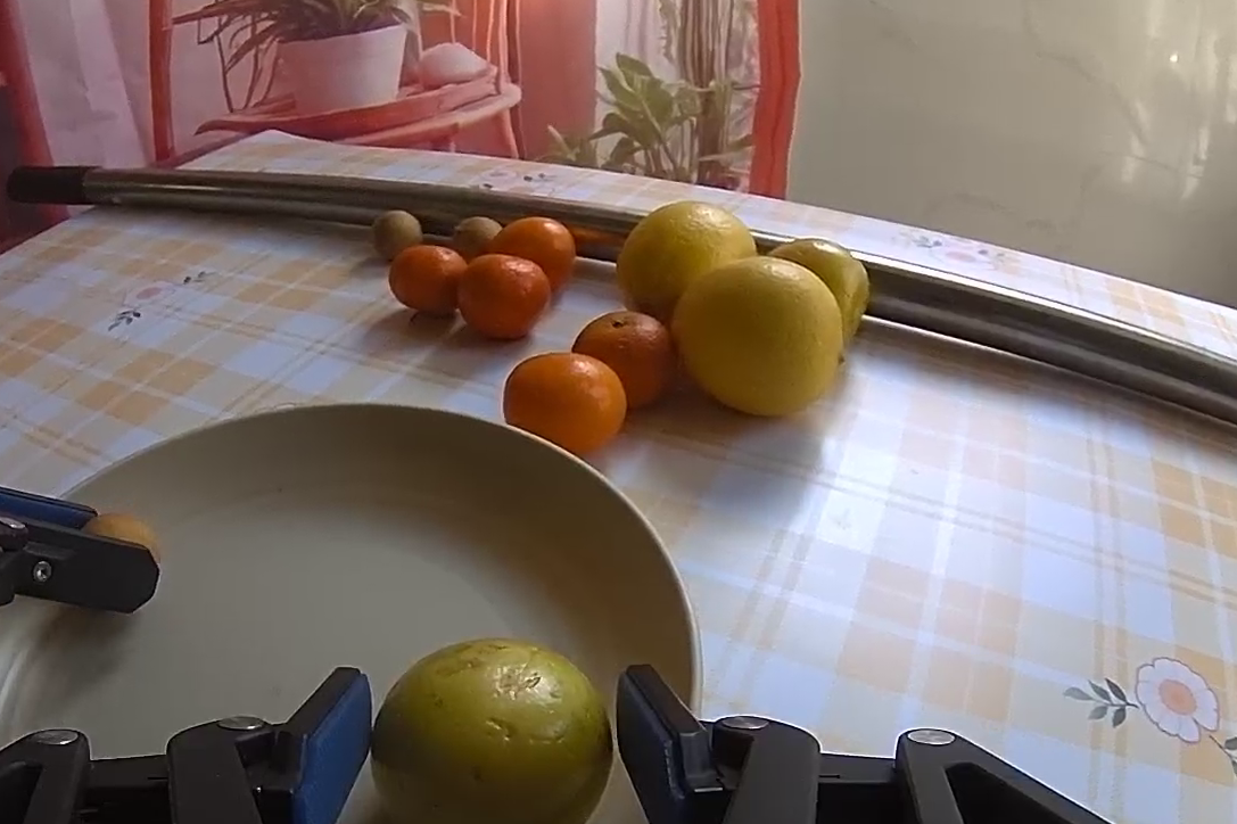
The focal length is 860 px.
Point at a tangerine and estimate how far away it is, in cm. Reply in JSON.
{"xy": [568, 401], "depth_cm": 26.8}
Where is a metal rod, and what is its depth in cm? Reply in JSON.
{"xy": [979, 313], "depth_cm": 31.5}
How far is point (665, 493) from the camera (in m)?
0.267
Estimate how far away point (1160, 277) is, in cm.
108.0
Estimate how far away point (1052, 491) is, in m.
0.251
